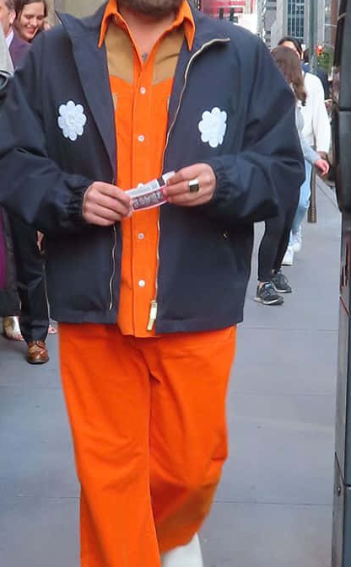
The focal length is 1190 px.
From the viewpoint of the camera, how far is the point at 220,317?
3.13 metres

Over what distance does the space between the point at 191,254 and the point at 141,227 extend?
0.15 metres

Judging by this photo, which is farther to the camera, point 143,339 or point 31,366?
point 31,366

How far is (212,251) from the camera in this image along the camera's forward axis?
10.3 ft

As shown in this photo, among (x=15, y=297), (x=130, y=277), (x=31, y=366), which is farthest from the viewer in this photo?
(x=31, y=366)

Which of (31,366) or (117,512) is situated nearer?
(117,512)

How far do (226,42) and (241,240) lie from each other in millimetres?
528

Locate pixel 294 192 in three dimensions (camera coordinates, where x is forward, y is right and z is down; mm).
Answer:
(3210, 321, -245)

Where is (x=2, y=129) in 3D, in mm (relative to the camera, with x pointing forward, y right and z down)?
(3140, -459, -409)

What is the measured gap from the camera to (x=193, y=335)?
3120 mm

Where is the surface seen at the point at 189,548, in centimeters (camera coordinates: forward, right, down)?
(355, 4, 80)

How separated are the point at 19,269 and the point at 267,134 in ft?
12.8

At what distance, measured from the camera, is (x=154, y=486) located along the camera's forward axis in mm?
3264

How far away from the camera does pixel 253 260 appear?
1131cm

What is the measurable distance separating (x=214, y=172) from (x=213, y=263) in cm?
28

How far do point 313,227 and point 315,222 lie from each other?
0.30m

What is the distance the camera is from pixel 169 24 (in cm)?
309

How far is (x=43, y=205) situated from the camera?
3001 millimetres

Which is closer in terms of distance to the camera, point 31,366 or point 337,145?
point 337,145

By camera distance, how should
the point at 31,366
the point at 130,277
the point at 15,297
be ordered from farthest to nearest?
the point at 31,366 > the point at 15,297 > the point at 130,277

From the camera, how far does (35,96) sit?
3.12m

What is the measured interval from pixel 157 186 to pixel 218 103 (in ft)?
1.09

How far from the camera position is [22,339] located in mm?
7445
